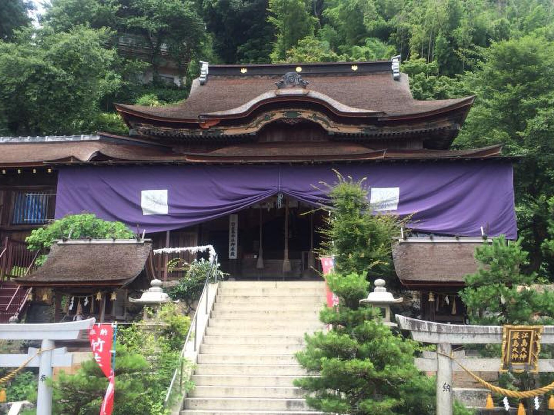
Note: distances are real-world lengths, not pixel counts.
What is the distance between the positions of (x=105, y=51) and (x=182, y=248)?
15196 mm

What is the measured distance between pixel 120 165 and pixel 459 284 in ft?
33.0

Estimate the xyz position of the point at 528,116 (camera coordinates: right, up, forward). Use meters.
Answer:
(8.25, 2.98, 18.75)

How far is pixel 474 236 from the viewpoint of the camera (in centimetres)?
1492

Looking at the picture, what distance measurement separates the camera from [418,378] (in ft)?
25.3

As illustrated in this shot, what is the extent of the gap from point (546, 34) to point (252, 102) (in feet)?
56.4

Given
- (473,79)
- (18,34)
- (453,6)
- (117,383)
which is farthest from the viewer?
(453,6)

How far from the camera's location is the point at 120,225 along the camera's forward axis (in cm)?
1425

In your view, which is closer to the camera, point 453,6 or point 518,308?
point 518,308

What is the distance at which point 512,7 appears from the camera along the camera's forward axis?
36.1 m

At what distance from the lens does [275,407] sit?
9.06 metres

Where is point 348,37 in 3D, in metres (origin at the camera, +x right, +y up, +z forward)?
(4.58, 10.96, 36.78)

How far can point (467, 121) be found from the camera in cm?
2070

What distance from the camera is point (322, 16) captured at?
40969mm

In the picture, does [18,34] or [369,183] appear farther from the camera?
[18,34]

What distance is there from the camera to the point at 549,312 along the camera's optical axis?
8.16m

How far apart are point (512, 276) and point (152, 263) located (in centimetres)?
720

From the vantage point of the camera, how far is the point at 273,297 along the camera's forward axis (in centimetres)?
1248

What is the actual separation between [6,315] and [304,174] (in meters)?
8.36

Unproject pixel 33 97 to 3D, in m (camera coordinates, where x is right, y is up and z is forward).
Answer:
(-10.03, 4.55, 23.48)

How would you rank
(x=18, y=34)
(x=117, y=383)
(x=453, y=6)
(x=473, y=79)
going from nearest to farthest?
(x=117, y=383)
(x=473, y=79)
(x=18, y=34)
(x=453, y=6)

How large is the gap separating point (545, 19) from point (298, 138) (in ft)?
71.7

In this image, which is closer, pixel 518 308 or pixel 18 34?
pixel 518 308
